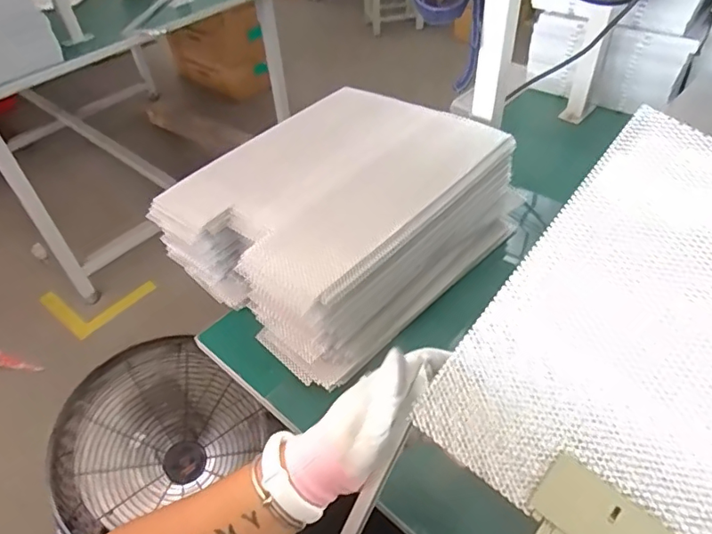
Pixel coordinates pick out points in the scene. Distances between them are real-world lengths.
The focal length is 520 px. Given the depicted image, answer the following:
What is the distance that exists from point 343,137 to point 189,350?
603 mm

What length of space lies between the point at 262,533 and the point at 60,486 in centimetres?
70.7

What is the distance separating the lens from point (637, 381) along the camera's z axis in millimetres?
357

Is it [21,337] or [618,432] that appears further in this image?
[21,337]

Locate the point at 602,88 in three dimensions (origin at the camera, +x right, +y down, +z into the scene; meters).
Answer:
(0.425, -0.308, 0.904)

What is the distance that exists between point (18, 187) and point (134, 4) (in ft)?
2.04

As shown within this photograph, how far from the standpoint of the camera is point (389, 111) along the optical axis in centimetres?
68.1

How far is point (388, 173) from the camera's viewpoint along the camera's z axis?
0.61m

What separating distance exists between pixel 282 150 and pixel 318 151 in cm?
4.6

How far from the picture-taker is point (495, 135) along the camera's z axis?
2.078 feet

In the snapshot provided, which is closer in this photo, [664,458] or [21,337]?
[664,458]

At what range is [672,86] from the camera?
840 millimetres

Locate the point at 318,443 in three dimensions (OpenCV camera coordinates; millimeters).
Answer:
(-27, 128, 379)

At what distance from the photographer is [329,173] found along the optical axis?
2.030 feet

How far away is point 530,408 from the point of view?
0.36 m

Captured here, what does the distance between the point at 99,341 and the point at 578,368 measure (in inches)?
67.03

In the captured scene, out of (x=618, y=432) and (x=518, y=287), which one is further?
(x=518, y=287)

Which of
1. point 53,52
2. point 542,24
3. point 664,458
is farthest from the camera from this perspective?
point 53,52

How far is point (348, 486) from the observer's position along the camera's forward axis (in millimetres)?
395

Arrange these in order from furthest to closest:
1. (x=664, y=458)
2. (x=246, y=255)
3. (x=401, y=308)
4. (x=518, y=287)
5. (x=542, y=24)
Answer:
(x=542, y=24)
(x=401, y=308)
(x=246, y=255)
(x=518, y=287)
(x=664, y=458)

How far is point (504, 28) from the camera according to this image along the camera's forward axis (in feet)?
1.97

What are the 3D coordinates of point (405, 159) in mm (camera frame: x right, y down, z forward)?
(59, -129, 628)

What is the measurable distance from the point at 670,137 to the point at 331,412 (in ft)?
1.16
